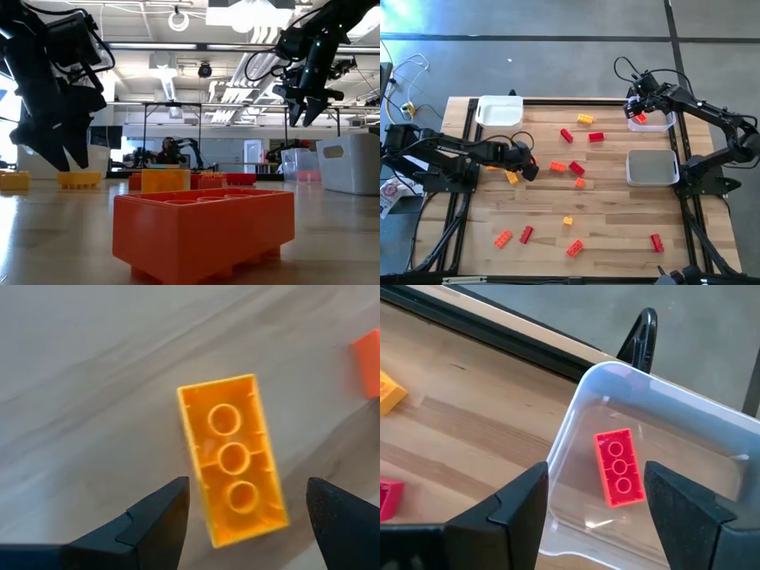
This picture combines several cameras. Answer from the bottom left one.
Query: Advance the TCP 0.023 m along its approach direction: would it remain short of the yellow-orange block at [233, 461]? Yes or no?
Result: No.
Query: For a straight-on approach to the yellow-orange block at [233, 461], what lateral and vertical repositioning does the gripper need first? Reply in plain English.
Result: Shift 0.008 m to the left and 0.008 m up.
